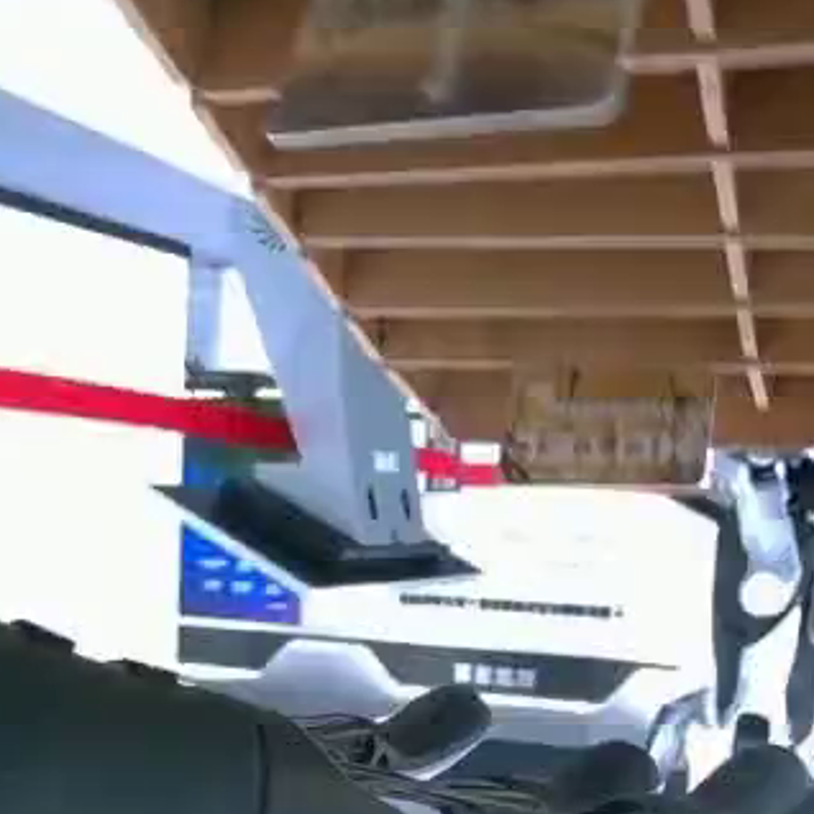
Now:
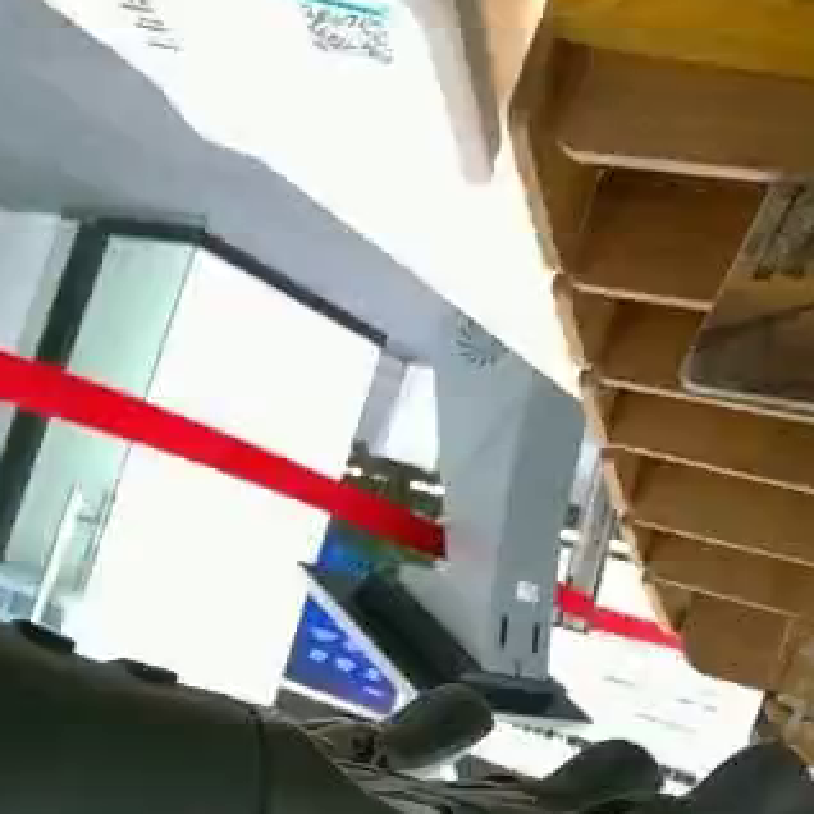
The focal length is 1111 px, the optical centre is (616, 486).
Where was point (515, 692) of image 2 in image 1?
[398, 561]
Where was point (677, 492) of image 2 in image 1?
[384, 281]
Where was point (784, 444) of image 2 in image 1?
[448, 205]
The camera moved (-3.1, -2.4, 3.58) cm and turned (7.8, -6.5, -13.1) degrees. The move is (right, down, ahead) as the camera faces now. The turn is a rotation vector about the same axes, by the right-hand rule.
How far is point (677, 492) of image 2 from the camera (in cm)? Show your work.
Same point in image 1: (384, 281)
Lens distortion: small
Corrected for the turn = (384, 281) rotated by (-7.8, 6.5, 13.1) degrees = (549, 404)
Parallax in x = 549 − 677 = -128 px
Pixels from centre = 549 − 616 = -67 px
Depth = (focal length × move right − pixels from centre × move ahead) / parallax = (1111 × (-3.1) − (-67) × 3.58) / (-128) = (-3444.1 − (-239.86)) / (-128) = -3204.24 / (-128) = 25.0 cm
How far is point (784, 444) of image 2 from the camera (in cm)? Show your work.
Same point in image 1: (448, 205)
Lens distortion: small
Corrected for the turn = (448, 205) rotated by (-7.8, 6.5, 13.1) degrees = (626, 347)
Parallax in x = 626 − 784 = -158 px
Pixels from centre = 626 − 616 = 10 px
Depth = (focal length × move right − pixels from centre × move ahead) / parallax = (1111 × (-3.1) − 10 × 3.58) / (-158) = (-3444.1 − 35.8) / (-158) = -3479.9 / (-158) = 22.0 cm
